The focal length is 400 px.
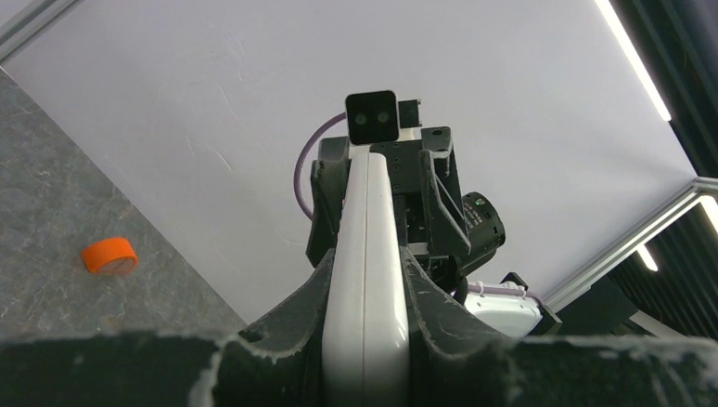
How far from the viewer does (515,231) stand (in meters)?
0.831

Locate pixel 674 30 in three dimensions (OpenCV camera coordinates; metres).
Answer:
(1.595, -0.874, 1.950)

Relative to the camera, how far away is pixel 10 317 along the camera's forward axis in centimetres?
39.3

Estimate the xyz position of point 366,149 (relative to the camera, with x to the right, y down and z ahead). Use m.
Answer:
(0.006, -0.042, 0.315)

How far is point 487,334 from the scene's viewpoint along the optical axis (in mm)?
74

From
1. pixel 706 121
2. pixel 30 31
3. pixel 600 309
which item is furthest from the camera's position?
pixel 706 121

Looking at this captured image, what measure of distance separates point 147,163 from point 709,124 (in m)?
2.699

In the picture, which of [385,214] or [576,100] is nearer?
[385,214]

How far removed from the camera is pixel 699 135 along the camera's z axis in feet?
7.219

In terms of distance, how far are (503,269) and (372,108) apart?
640mm

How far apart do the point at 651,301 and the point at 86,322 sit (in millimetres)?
5217

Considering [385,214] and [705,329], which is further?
[705,329]

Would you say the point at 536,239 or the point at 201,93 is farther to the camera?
the point at 536,239

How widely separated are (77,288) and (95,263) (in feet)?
0.147

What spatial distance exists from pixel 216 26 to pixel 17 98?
1.074 feet

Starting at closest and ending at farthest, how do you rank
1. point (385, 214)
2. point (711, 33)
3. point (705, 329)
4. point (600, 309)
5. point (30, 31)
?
point (385, 214), point (30, 31), point (600, 309), point (711, 33), point (705, 329)

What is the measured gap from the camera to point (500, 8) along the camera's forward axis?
29.21 inches

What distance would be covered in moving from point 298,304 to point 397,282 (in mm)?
24

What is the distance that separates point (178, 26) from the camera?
2.355 feet

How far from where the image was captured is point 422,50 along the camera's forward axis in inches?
29.48

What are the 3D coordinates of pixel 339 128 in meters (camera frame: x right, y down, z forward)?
(-0.036, -0.142, 0.770)

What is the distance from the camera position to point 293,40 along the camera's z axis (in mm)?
735

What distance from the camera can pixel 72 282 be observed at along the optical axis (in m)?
0.484
